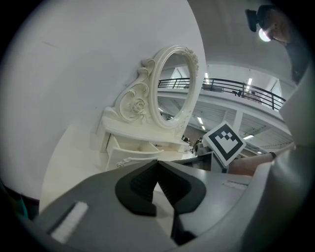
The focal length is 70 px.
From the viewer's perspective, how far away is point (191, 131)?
653.9 centimetres

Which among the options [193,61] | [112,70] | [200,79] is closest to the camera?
[112,70]

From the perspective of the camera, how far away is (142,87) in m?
0.317

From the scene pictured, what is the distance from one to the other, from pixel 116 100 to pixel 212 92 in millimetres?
3381

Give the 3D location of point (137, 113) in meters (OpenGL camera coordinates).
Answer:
(-0.091, 0.055, -0.329)

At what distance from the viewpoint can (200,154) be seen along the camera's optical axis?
0.112m

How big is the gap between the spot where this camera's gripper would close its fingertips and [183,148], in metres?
0.615

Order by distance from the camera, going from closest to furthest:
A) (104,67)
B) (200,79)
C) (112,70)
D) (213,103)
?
(104,67) → (112,70) → (200,79) → (213,103)

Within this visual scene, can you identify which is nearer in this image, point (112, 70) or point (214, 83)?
point (112, 70)

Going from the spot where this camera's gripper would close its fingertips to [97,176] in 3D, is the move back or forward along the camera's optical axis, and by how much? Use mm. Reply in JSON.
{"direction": "back", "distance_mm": 61}

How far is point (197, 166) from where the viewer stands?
0.368ft

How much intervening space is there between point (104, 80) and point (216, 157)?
0.404m

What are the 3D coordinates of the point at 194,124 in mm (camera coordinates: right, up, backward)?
(3196, 23, -6000)

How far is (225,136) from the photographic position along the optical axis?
10.1cm

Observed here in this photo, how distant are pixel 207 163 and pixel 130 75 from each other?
408 millimetres

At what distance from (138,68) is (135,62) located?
3.7 centimetres

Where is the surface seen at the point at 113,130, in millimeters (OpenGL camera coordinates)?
(-113, -15, -177)

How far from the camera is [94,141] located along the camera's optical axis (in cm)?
26.9

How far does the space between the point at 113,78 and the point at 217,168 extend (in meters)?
0.413

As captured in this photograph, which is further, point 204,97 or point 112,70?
point 204,97

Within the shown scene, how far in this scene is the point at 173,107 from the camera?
190.05 inches

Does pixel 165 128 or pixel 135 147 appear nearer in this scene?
pixel 135 147

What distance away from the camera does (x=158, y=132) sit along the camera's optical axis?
20.06 inches

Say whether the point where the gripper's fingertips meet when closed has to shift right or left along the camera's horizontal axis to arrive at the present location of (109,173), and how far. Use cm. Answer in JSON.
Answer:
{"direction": "left", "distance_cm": 5.6}

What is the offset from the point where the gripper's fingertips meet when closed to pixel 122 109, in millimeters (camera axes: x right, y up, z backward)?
(-154, 121, -183)

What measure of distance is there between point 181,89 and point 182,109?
335.4 centimetres

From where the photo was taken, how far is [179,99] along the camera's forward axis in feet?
11.747
